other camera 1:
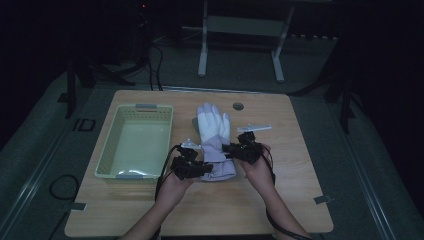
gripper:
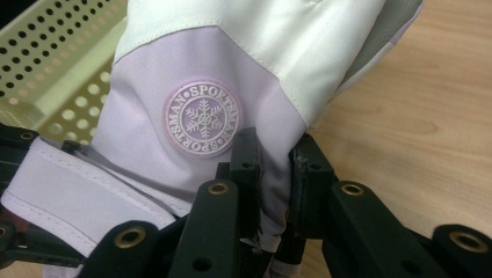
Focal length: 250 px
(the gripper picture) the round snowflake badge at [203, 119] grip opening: 2.7 centimeters
